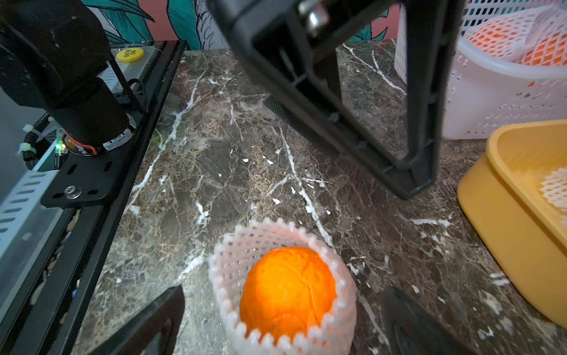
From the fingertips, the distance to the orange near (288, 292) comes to 1.5 cm.
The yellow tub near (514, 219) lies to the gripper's right.
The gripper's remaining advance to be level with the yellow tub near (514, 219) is 6.4 cm.
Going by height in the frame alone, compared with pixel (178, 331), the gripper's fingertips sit higher.
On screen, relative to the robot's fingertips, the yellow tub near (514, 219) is higher.
